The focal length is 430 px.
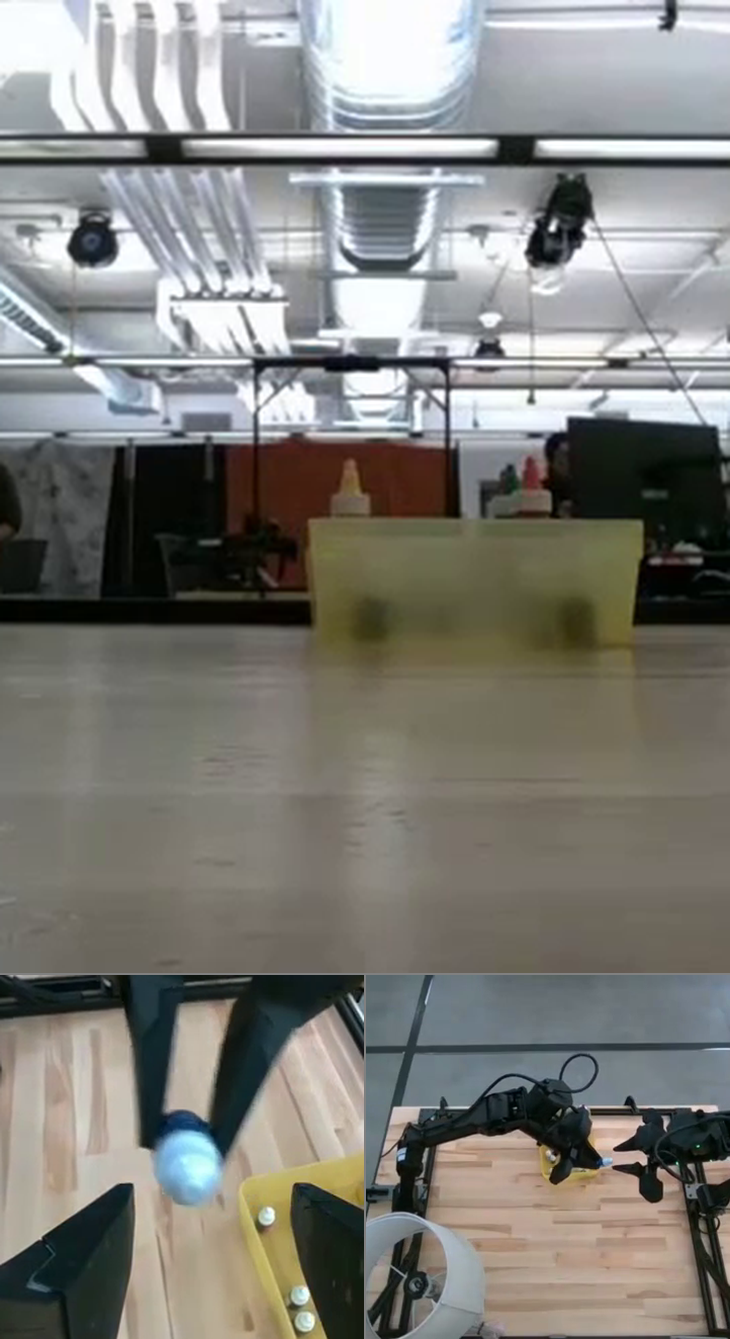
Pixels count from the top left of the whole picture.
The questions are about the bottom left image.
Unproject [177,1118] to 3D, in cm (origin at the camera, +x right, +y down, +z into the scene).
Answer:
(-0.1, -1.2, 13.2)

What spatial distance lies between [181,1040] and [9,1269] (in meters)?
0.65

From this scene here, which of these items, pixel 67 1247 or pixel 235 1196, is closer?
pixel 67 1247

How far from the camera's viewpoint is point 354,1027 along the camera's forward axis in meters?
0.70

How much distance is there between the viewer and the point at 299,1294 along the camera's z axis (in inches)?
17.53

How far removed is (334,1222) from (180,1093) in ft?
1.80

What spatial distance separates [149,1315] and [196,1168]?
1.298ft

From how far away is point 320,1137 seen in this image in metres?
0.59

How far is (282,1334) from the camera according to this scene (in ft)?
1.52

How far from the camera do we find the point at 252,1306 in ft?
1.56

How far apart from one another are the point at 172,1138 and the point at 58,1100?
52.5 centimetres

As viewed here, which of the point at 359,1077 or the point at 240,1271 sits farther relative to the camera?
the point at 359,1077

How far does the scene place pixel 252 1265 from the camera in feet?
1.64

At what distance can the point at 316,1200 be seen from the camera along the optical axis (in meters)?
0.10

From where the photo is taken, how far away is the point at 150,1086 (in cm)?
13.1

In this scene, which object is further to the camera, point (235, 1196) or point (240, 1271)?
point (235, 1196)

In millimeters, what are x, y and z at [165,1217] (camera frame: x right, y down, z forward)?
(-20, 72, 525)
